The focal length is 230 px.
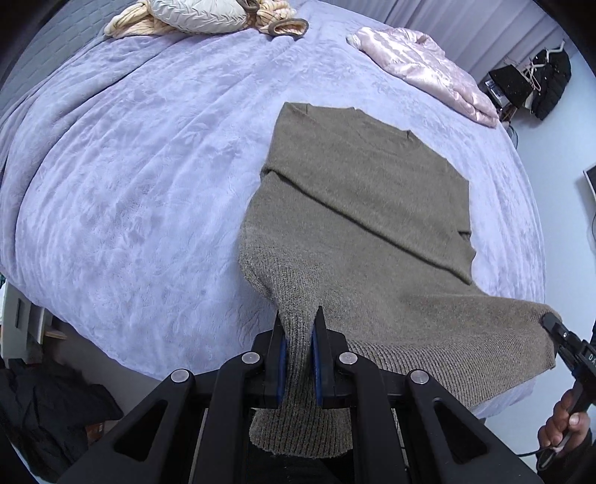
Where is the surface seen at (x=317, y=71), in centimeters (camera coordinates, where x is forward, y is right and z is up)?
(46.9, 4.7, 48.8)

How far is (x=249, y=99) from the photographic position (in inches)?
15.22

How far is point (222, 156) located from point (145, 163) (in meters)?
0.131

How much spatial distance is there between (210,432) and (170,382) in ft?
0.087

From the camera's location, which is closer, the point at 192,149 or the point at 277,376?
the point at 277,376

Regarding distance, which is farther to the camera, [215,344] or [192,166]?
[192,166]

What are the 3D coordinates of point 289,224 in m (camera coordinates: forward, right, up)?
(0.291, -0.014, 0.038)

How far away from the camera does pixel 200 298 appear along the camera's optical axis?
252mm

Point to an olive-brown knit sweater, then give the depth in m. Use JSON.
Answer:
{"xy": [365, 208], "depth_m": 0.331}

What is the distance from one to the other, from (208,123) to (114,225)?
0.797 feet

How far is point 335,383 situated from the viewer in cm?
6.9

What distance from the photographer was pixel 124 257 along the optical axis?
0.240m

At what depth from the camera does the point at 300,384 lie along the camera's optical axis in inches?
3.54

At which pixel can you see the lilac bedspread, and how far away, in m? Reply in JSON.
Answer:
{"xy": [130, 167], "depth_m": 0.276}

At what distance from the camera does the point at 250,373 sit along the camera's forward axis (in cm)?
7.1

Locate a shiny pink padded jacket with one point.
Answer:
[428, 67]

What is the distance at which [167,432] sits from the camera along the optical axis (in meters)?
0.041

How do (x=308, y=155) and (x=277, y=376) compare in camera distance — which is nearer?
(x=277, y=376)

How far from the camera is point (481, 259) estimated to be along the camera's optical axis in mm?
372

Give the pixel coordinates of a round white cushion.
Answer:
[194, 14]

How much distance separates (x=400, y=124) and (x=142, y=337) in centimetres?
64.2
